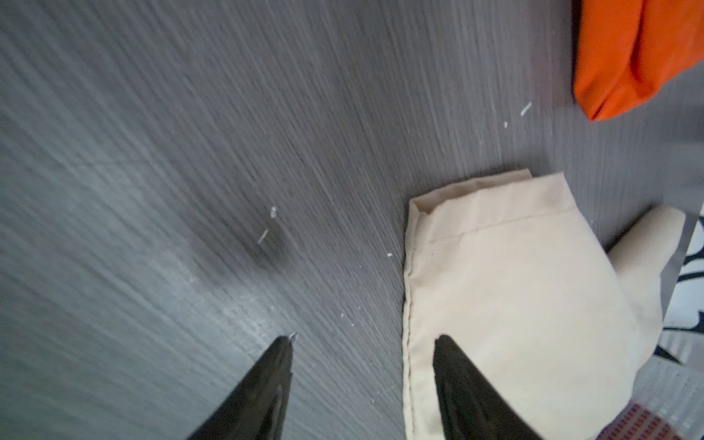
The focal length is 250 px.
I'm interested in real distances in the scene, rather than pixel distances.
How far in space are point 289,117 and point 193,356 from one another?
10.8 cm

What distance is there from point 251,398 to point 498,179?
158 mm

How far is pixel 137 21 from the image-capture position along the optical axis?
72mm

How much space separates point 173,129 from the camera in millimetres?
83

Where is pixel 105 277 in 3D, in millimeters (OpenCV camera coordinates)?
(-91, 22, 88)

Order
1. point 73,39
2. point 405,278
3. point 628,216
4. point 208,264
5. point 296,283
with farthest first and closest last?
point 628,216 → point 405,278 → point 296,283 → point 208,264 → point 73,39

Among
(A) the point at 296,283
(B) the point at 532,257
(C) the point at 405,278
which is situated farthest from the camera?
(B) the point at 532,257

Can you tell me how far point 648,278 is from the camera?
9.56 inches

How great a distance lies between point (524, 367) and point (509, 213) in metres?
0.126

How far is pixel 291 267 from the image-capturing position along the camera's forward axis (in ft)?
0.385

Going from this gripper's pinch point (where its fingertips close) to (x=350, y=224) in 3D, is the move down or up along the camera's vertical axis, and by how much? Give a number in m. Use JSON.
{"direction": "up", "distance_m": 0.045}

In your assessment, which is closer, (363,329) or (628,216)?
(363,329)

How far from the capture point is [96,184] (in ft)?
0.260

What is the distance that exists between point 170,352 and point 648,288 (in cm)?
39.1

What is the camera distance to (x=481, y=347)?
0.589 feet

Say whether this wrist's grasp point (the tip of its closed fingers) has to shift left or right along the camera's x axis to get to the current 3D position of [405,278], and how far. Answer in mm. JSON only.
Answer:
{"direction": "right", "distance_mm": 28}

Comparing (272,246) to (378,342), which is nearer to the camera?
(272,246)

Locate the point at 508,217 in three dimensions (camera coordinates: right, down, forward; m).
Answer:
(0.095, 0.004, 0.158)

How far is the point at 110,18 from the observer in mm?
70

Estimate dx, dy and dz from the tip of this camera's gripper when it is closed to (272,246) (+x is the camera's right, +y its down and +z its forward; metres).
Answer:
(-0.038, -0.036, 0.016)

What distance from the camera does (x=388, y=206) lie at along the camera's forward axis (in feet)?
0.426

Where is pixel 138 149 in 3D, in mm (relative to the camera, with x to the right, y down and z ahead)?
(-73, -19, 81)

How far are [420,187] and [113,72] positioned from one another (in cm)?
12.6

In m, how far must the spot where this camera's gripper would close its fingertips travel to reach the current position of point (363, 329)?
0.058

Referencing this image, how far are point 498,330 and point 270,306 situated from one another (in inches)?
6.29

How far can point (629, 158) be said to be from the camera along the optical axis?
0.739ft
